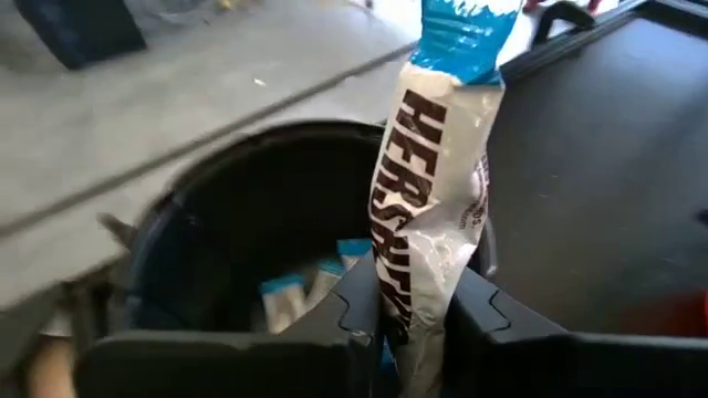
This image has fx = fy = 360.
which of point x=373, y=41 and the black plastic bucket at x=239, y=239 does the camera see from farther away Point x=373, y=41.
Relative to the camera, is the blue-and-white wrapped chocolate bar at x=434, y=199 nearer than point x=35, y=302? Yes or no? Yes.
distance from camera to point x=458, y=163 in cm? About 6.4 centimeters.
So how far away from us is point x=517, y=236 in this picture in cm? About 32.6 centimeters.
depth of point x=396, y=114
(in cm) About 6.7 centimeters.
